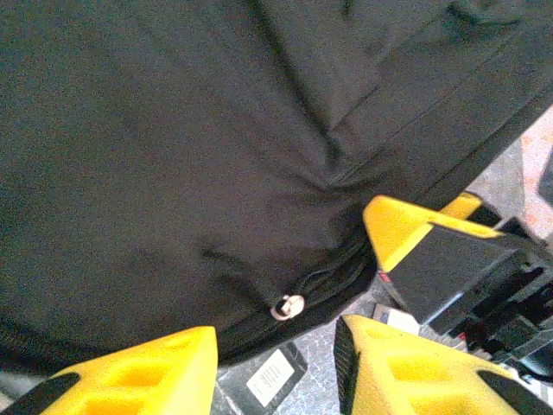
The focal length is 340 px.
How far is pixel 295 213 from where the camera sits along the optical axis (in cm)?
19.9

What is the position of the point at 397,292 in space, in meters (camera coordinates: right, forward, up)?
(0.066, 0.178, -0.044)

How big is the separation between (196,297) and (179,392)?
0.119 m

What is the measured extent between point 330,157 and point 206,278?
0.322ft

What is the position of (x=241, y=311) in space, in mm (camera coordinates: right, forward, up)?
(-16, 181, -55)

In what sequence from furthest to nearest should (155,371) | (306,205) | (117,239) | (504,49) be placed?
(504,49)
(306,205)
(117,239)
(155,371)

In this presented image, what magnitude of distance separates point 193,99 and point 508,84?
21.3 cm

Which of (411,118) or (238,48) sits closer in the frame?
(238,48)

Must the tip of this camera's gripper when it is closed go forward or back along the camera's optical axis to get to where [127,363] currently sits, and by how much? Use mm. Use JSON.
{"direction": "back", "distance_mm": 23}

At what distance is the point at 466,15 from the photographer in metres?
0.211

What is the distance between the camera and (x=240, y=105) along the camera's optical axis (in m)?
0.176

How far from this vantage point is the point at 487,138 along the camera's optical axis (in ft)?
0.744

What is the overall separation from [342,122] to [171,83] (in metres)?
0.093

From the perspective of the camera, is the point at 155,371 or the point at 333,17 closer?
the point at 155,371

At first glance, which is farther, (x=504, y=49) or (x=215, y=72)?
(x=504, y=49)

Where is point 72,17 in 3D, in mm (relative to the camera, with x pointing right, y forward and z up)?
(-77, 129, 73)

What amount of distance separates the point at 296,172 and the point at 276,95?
44 mm

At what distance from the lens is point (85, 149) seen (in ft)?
0.478

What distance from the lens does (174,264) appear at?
172mm

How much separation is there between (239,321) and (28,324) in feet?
0.310

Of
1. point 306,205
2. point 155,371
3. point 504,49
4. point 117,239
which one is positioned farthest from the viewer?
point 504,49

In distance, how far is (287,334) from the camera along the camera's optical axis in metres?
0.183

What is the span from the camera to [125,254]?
0.160 m

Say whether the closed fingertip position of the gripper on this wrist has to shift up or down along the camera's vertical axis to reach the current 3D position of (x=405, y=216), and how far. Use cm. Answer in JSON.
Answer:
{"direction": "up", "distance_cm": 3.0}

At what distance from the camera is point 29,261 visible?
5.66 inches

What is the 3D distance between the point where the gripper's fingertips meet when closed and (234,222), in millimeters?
97

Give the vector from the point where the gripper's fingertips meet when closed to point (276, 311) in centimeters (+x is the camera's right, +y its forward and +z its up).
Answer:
(0.1, 8.7, -2.0)
